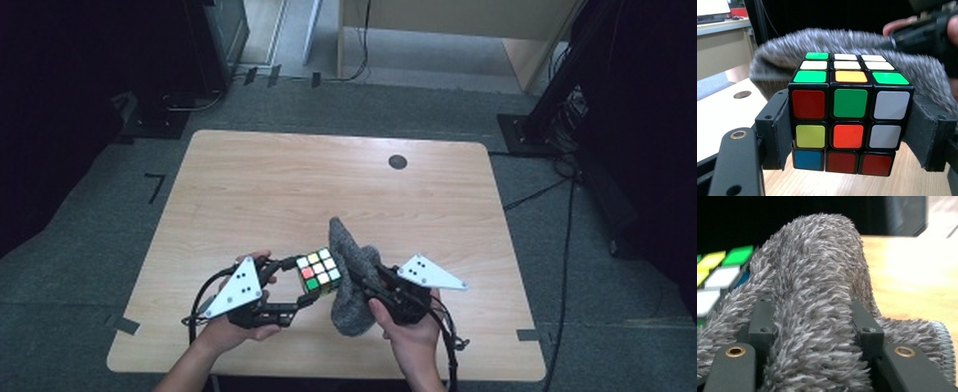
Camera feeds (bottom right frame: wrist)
Okay, how far behind the grey sock located at x=817, y=327 does point x=876, y=260 sit (mm)? Write numbers in words. -> Four hundred twenty-five millimetres.
what depth is point x=820, y=296 at
In mm, please. Write numbers in words. -> Eighty-four millimetres.
Ranking point x=726, y=234 and point x=885, y=201 by distance from the camera, which comes out farther? -> Point x=885, y=201.
